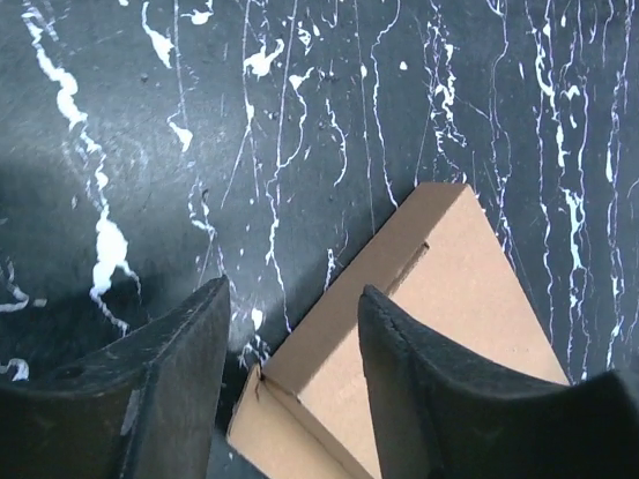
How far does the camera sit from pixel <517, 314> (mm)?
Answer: 254mm
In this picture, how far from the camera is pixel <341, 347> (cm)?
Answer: 18.6cm
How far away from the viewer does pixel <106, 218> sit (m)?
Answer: 0.161m
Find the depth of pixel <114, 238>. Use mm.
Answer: 163mm
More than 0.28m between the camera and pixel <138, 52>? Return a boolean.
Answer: false
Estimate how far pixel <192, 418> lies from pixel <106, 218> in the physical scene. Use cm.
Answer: 9.5cm
